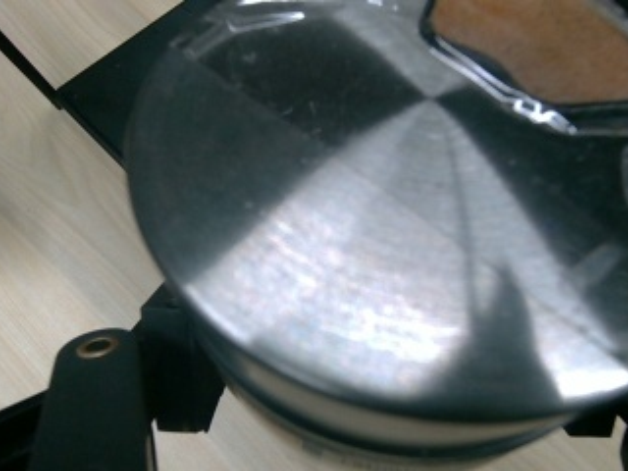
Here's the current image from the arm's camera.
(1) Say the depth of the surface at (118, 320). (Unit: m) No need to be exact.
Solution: ~0.35 m.
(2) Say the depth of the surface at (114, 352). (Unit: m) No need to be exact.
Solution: ~0.07 m.
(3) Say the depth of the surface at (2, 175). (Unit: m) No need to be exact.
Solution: ~0.38 m.
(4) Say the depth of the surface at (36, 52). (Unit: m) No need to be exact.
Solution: ~0.42 m.
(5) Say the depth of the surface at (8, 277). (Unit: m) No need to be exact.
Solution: ~0.35 m.
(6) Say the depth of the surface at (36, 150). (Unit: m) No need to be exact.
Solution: ~0.39 m.
